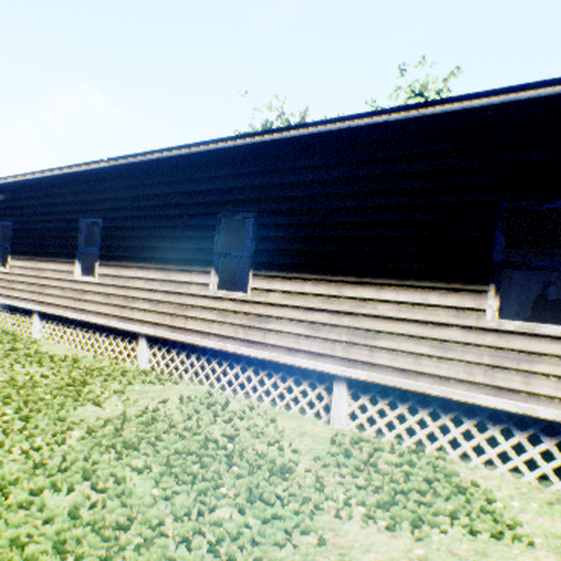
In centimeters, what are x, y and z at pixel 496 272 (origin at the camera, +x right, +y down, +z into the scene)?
(273, -8, 658)

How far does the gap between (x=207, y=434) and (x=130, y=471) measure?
1.66 meters

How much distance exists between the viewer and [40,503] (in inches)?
154

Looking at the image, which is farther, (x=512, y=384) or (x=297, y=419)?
(x=297, y=419)

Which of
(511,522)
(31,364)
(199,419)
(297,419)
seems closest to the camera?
(511,522)

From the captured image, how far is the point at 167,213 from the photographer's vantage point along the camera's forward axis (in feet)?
34.3

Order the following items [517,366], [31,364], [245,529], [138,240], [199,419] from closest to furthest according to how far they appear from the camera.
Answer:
[245,529] < [517,366] < [199,419] < [31,364] < [138,240]

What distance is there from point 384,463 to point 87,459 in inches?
142

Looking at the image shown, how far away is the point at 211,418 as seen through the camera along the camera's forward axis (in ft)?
24.3

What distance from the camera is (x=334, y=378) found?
786 centimetres

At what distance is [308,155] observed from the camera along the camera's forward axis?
8.43 meters

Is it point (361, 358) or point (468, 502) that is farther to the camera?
point (361, 358)

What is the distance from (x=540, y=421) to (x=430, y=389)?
130 centimetres

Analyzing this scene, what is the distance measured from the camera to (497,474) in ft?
20.9

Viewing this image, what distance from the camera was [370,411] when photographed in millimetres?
7448

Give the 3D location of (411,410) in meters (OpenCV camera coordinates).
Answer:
(2.50, 2.53, 9.63)

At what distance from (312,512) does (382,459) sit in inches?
78.0

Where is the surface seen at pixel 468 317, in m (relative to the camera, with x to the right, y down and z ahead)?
(2.44, 0.50, 6.69)

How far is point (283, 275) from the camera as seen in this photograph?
851 cm

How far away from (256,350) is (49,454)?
4146mm

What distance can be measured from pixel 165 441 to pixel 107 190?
783 centimetres

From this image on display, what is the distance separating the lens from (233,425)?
276 inches

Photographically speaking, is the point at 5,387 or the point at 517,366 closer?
the point at 517,366
